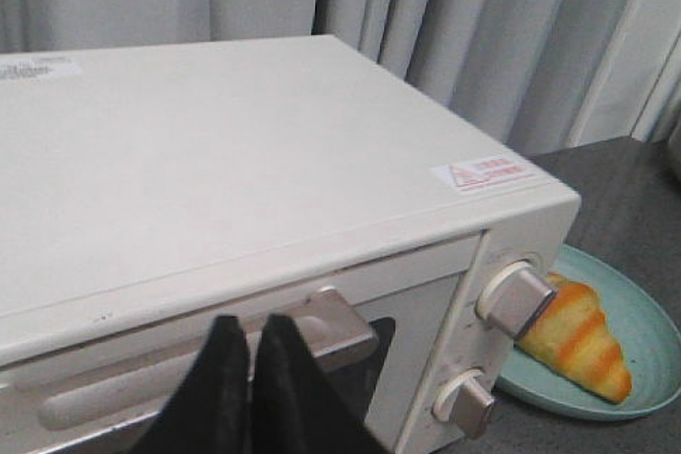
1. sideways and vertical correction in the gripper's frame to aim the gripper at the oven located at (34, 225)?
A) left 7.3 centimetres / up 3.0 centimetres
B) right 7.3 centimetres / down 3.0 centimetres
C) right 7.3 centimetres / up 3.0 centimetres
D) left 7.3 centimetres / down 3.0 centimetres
D
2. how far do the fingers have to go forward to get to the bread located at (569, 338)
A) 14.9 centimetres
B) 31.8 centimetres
B
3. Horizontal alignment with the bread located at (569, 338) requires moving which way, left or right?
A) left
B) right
B
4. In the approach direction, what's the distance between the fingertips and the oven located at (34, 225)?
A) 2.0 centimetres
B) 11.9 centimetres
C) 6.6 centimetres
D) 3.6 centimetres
B
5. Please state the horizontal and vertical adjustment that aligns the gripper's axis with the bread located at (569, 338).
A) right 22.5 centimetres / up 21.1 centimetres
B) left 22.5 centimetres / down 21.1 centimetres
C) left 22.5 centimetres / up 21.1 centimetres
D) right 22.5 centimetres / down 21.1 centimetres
D
